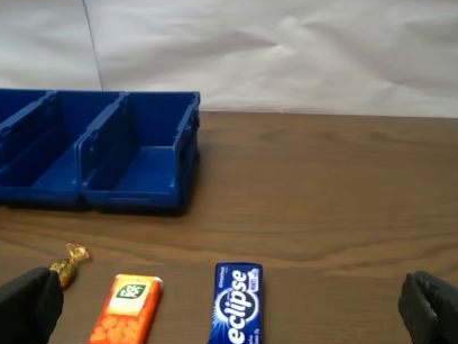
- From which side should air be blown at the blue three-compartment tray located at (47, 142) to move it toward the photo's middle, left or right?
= left
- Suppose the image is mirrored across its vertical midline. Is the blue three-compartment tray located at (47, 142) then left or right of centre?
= right
